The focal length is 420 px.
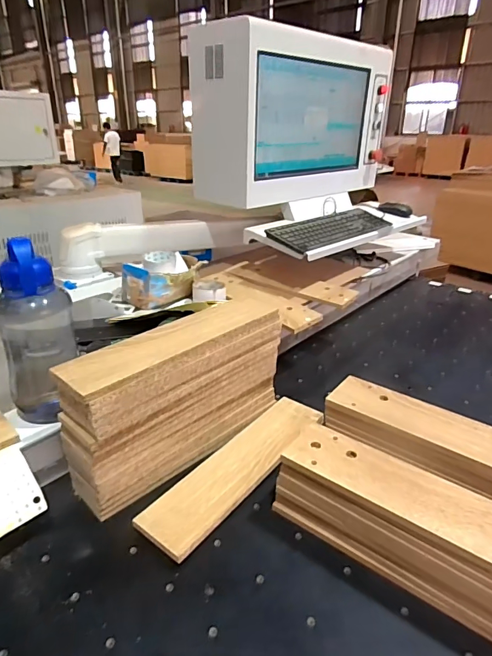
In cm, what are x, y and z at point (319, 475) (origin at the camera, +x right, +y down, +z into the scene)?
(9.5, 19.0, 54.5)

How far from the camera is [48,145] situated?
93.24 inches

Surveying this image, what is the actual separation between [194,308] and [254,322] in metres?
0.136

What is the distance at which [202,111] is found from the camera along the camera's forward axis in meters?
1.041

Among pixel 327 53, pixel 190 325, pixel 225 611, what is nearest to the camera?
pixel 225 611

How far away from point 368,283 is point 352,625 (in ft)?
3.071

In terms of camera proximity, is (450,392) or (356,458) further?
(450,392)

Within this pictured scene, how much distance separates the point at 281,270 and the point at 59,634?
2.966ft

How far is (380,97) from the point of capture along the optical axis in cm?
125.0

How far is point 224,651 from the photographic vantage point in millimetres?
453

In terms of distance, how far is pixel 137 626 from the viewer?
1.556 ft

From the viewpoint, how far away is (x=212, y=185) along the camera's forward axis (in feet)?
3.596

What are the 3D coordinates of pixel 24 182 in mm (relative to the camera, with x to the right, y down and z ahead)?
(-1224, -806, 2341)

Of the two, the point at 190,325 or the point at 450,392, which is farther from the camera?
the point at 450,392

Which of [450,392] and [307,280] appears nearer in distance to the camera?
[450,392]

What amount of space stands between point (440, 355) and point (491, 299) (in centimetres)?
50.3

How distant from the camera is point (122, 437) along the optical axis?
0.574 metres

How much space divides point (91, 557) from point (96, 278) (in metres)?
0.765

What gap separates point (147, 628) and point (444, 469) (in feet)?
1.416

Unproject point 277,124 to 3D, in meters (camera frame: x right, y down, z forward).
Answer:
(0.077, -0.501, 1.042)

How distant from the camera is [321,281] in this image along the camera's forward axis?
108.5 cm

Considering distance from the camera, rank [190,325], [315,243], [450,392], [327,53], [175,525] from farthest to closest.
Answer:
[327,53] → [315,243] → [450,392] → [190,325] → [175,525]

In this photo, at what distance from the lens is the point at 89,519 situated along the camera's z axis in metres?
0.603
